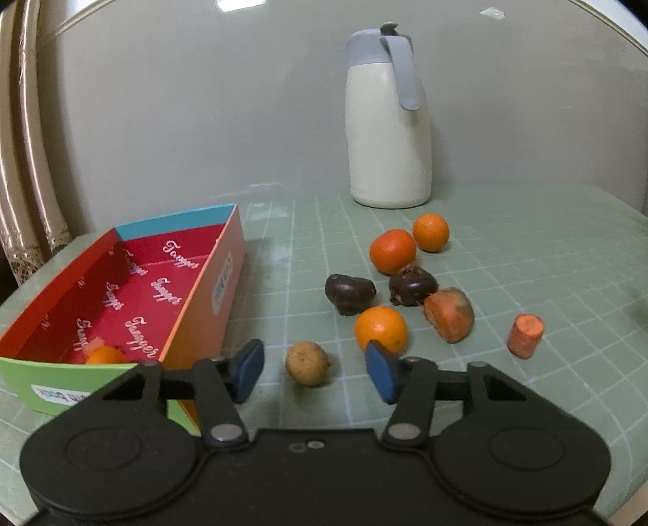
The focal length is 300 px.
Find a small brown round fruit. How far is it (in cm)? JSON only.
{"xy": [307, 363], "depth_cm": 15.5}
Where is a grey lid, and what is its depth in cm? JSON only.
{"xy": [368, 50], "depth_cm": 31.1}
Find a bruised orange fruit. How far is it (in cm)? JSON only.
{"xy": [448, 314], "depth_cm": 17.1}
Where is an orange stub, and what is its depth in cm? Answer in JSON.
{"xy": [525, 335], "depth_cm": 14.8}
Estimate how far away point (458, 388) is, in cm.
8.5
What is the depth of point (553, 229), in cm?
30.9
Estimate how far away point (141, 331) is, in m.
0.214
